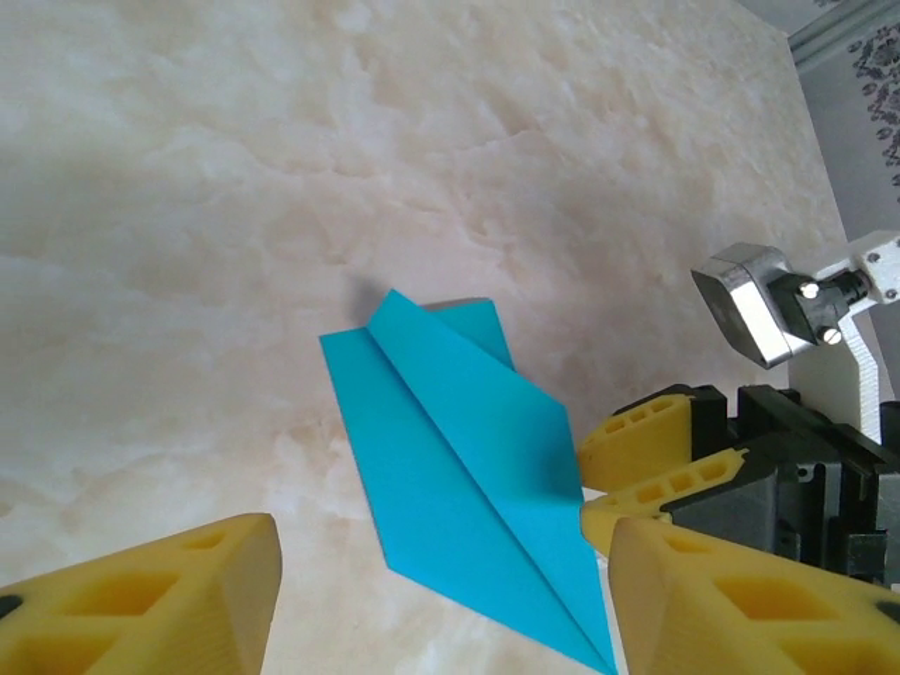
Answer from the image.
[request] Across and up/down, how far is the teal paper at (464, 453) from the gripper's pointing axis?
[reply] 0.9 cm to the right, 7.8 cm down
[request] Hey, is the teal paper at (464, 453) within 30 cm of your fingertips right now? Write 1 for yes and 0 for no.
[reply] 1
